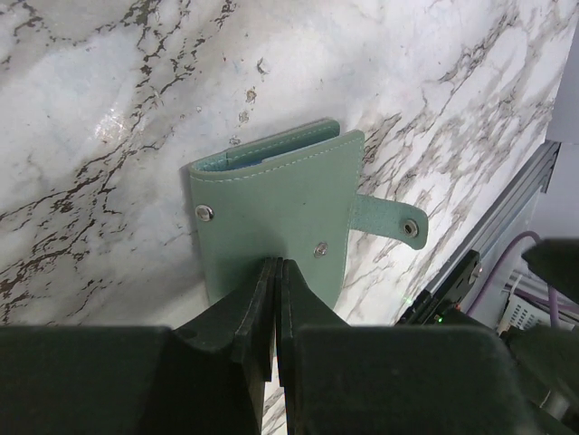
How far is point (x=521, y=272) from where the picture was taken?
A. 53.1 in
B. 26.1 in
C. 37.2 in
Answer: B
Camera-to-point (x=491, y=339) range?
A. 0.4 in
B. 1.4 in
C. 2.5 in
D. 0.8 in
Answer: B
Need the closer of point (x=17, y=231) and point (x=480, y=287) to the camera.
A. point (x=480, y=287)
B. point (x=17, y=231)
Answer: B
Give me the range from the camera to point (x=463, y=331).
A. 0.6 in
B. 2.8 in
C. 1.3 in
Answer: C
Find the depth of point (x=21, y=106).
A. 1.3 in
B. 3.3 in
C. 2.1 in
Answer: B
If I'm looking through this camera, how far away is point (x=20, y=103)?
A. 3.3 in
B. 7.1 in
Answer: A
